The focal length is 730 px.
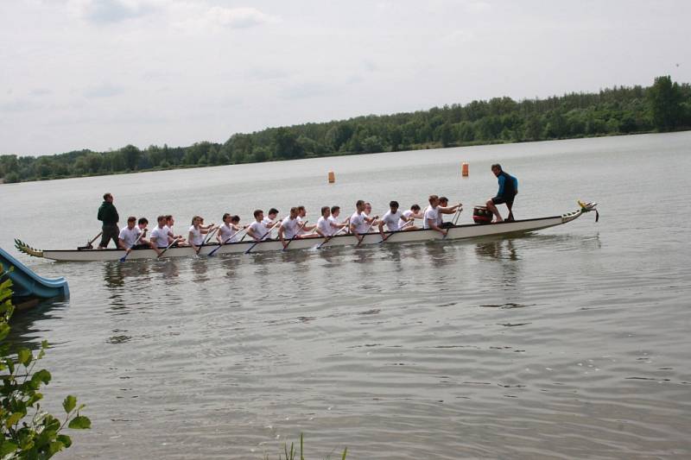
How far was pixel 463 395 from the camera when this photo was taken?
26.6 ft

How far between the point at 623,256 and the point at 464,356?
8251 mm

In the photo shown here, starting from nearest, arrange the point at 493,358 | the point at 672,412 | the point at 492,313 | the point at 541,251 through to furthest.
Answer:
1. the point at 672,412
2. the point at 493,358
3. the point at 492,313
4. the point at 541,251

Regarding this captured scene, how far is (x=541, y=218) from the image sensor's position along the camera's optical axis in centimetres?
2000

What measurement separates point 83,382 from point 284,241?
12039 millimetres

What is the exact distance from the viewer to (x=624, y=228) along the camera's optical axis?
2123 centimetres

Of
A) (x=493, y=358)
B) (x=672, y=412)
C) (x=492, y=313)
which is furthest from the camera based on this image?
(x=492, y=313)

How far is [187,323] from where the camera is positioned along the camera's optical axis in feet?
43.3

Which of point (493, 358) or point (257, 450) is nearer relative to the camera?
point (257, 450)

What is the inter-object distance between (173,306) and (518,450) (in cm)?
977

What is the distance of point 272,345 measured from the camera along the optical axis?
1095 cm

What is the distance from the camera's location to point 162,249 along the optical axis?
22.4 metres

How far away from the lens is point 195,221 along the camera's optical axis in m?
22.4

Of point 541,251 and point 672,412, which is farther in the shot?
point 541,251

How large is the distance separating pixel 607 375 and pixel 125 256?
1729cm

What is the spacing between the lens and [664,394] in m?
7.63

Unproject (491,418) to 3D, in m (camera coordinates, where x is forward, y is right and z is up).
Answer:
(7.43, 1.50, -1.92)

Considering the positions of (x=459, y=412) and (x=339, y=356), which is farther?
(x=339, y=356)

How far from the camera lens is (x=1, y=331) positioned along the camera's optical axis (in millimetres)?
3723

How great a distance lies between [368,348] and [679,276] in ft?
21.5

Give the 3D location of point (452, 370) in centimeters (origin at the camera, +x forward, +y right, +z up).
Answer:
(895, 131, -173)

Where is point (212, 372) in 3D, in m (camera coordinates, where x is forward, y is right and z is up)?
(9.84, -1.81, -1.93)

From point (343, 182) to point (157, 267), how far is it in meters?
46.9
